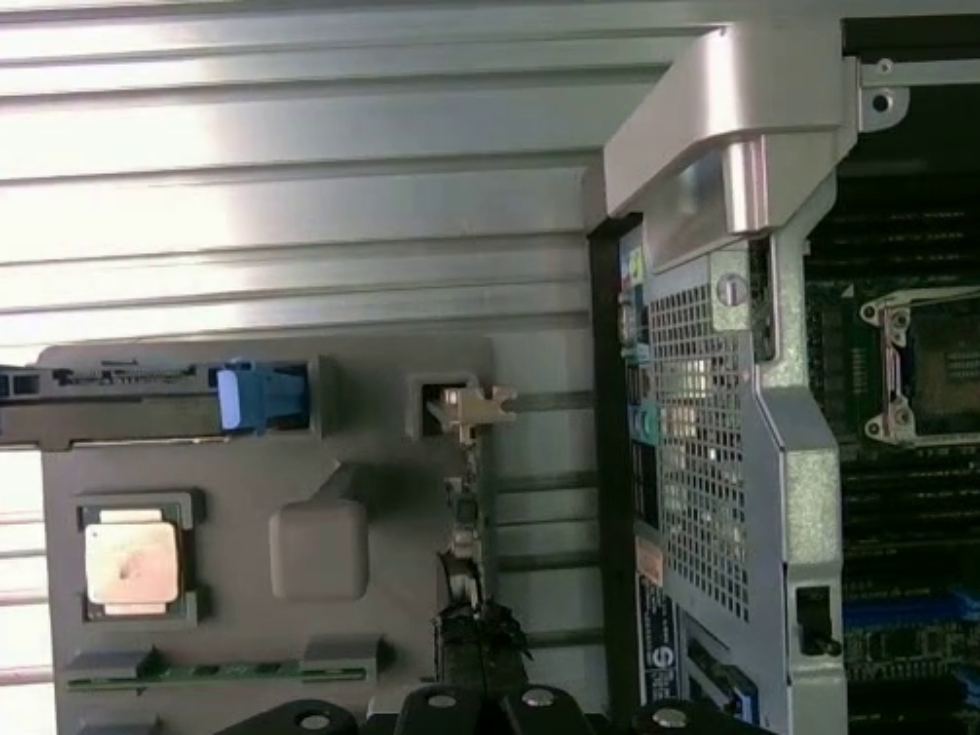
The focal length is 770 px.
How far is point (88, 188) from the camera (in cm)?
37.1
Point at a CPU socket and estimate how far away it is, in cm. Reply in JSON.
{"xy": [965, 349], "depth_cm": 36.4}
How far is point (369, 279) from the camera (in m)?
0.38
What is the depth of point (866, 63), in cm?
20.9
